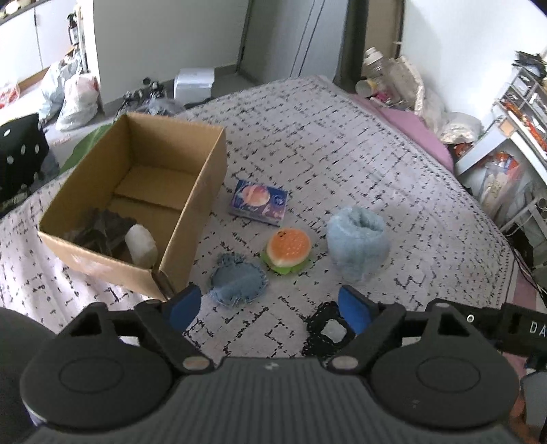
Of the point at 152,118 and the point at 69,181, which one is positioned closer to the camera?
the point at 69,181

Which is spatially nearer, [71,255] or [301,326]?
[71,255]

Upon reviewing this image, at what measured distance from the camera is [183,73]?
1.116 meters

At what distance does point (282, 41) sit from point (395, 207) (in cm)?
124.0

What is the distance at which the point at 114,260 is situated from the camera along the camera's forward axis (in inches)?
6.90

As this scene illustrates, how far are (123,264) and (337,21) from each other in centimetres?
127.7

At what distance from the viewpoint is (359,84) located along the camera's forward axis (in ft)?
2.296

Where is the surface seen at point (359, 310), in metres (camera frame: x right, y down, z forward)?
(0.042, 0.039, 0.112)

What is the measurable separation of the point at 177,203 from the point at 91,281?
0.152m

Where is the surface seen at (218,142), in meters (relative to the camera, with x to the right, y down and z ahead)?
(-0.059, -0.096, 0.272)

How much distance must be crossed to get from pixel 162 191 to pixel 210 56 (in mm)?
1354

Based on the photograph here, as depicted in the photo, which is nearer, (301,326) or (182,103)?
(301,326)

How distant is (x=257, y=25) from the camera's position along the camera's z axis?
115.4cm

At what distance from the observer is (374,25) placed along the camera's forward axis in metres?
0.586

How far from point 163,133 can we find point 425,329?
341 millimetres

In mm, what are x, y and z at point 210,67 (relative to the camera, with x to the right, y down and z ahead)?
(-372, -986, 1301)

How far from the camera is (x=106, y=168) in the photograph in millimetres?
276

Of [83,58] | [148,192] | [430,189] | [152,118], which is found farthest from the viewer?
[83,58]

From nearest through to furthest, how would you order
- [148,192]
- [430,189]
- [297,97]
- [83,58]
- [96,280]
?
[96,280] < [148,192] < [430,189] < [297,97] < [83,58]

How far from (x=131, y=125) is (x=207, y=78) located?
41.14 inches

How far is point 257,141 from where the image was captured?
1.375ft

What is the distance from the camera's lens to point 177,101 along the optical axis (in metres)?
1.061

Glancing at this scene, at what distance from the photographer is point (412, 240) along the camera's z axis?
0.364 meters
